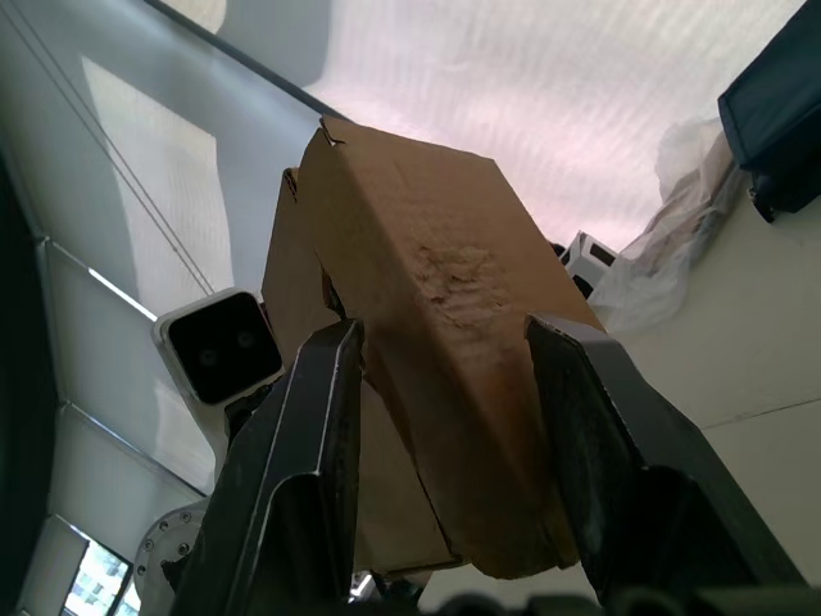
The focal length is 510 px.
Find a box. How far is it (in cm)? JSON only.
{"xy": [429, 247], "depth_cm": 10.3}
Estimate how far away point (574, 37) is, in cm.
72.6
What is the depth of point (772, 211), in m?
0.413
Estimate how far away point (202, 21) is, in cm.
108.2
